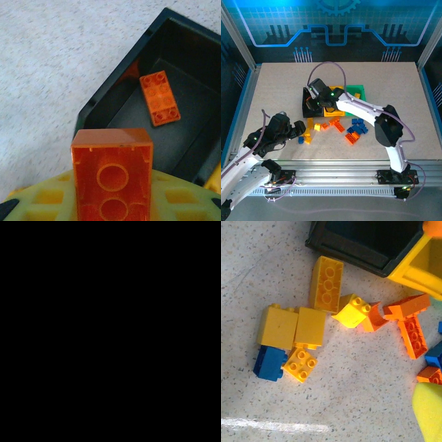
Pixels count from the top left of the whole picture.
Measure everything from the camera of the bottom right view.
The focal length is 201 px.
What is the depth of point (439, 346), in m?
0.33
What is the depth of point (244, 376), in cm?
21.4
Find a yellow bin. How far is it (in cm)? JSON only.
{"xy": [426, 280], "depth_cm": 28.0}
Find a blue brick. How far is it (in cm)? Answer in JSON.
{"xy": [268, 363], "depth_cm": 19.4}
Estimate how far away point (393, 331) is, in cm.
30.5
